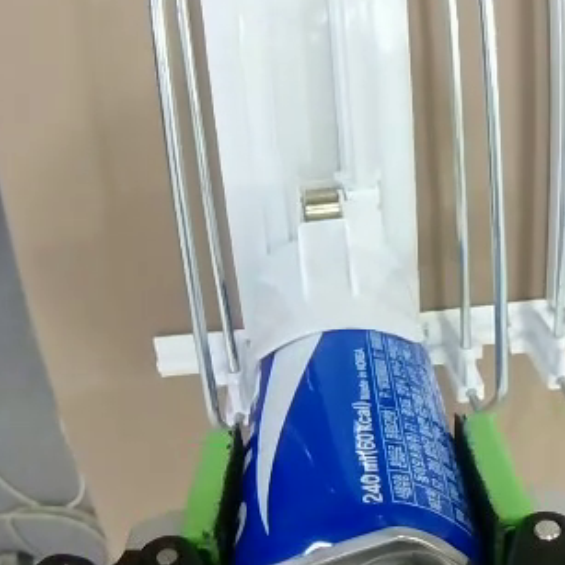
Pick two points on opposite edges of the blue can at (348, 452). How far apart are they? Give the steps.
True size ≈ 4.1 cm
Edge pixels: (245, 461), (451, 444)
Size in the image = √((451 − 245)² + (461 − 444)²) = 207 px
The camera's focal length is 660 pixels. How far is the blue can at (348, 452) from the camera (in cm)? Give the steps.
Distance from the camera = focal length × true size / size in the image = 660 × 4.1 / 207 = 13.1 cm
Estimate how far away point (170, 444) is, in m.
0.265
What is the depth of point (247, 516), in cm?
11.8
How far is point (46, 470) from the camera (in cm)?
137.7
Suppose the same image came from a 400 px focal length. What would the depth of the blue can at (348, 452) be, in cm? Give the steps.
Distance from the camera = focal length × true size / size in the image = 400 × 4.1 / 207 = 7.9 cm
